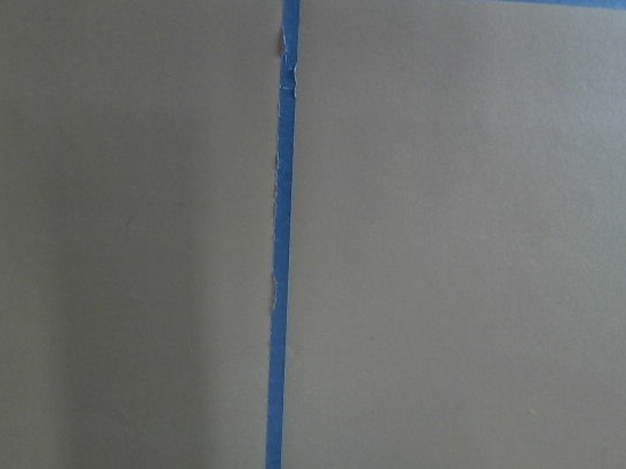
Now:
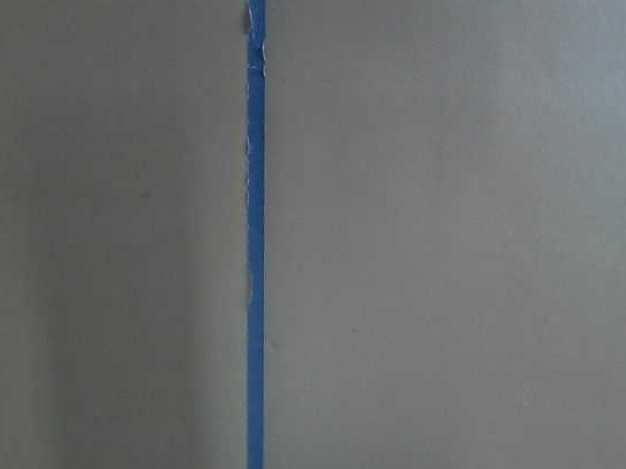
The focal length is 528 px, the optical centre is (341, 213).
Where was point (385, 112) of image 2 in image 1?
[406, 132]
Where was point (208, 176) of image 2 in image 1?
[239, 188]
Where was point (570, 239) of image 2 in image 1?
[577, 256]
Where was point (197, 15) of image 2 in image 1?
[234, 38]
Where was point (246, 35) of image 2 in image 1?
[279, 58]
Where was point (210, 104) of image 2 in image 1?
[244, 121]
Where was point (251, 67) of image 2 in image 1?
[283, 88]
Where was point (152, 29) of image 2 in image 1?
[193, 50]
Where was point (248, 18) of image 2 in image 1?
[282, 43]
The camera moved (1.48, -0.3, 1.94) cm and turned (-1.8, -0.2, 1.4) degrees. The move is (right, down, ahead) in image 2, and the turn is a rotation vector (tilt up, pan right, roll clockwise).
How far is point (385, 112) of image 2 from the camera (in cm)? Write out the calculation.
Same point in image 1: (406, 132)
Lens distortion: small
Without the rotation = (406, 132) rotated by (1.8, 0.2, -1.4) degrees = (406, 113)
Disparity in x = 406 - 385 = 21 px
Pixels from centre = 406 - 341 = 65 px
Depth = (focal length * move right - pixels from centre * move ahead) / disparity = (528 * 1.48 - 65 * 1.94) / 21 = (781.44 - 126.1) / 21 = 655.34 / 21 = 31.2 cm
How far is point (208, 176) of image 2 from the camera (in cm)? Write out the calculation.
Same point in image 1: (239, 188)
Lens distortion: small
Without the rotation = (239, 188) rotated by (1.8, 0.2, -1.4) degrees = (240, 174)
Disparity in x = 240 - 208 = 32 px
Pixels from centre = 240 - 341 = -101 px
Depth = (focal length * move right - pixels from centre * move ahead) / disparity = (528 * 1.48 - (-101) * 1.94) / 32 = (781.44 - (-195.94)) / 32 = 977.38 / 32 = 30.5 cm
